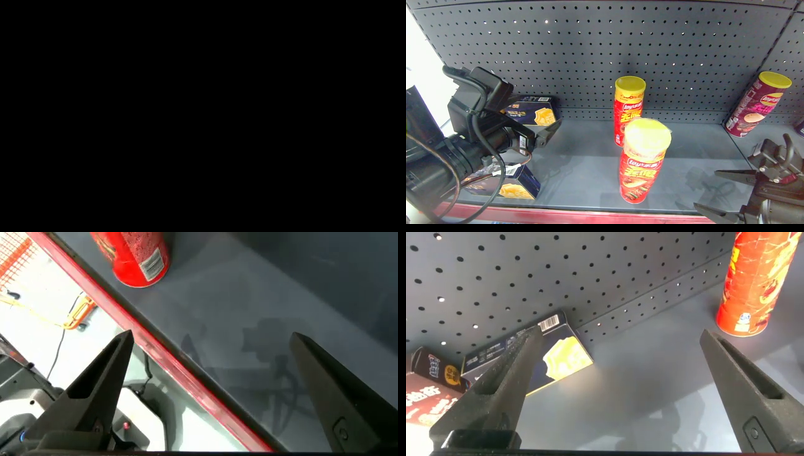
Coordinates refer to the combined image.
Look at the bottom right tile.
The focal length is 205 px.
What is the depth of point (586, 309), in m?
0.310
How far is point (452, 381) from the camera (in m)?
0.273
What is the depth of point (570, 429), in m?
0.286
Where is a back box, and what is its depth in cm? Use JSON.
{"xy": [546, 353], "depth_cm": 29.1}
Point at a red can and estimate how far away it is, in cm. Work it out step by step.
Location: (750, 288)
Edge pixels: (726, 273), (781, 287)
Span in the image = √((781 - 726)² + (287 - 273)²) = 57 px
Actual span ≈ 6.4 cm
Distance from the camera = focal length × actual span / span in the image = 205 × 6.4 / 57 = 23.0 cm
